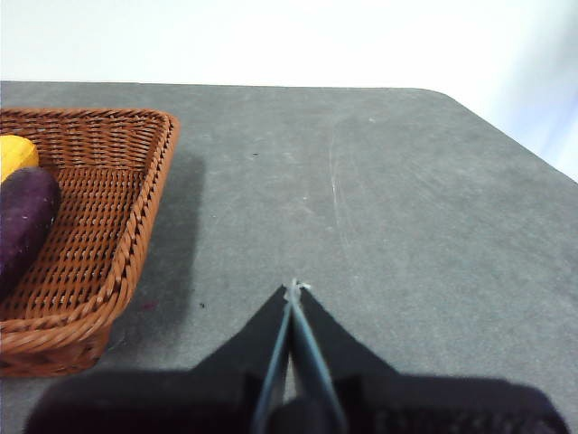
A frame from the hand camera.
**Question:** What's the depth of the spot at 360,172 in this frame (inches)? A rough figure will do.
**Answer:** around 19 in

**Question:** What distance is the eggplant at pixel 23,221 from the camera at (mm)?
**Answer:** around 271 mm

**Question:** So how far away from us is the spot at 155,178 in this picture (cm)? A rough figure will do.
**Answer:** around 31 cm

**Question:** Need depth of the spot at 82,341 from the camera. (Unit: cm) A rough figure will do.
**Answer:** around 19 cm

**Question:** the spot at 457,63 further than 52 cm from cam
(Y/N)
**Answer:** Y

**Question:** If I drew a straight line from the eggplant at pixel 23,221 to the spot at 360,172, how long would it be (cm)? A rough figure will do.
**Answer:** around 33 cm

